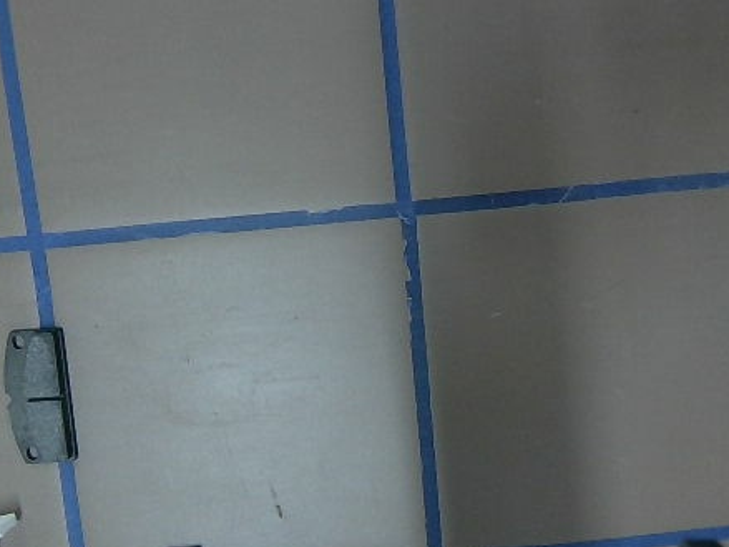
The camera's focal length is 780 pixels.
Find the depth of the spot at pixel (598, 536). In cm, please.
roughly 52.8 cm

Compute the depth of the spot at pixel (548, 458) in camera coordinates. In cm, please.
roughly 52.1 cm

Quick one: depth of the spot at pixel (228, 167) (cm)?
roughly 49.5 cm

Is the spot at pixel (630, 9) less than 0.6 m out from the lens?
yes

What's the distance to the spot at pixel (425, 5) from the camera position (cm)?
roughly 47.8 cm

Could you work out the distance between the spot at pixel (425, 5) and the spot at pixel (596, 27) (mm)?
roughly 107 mm

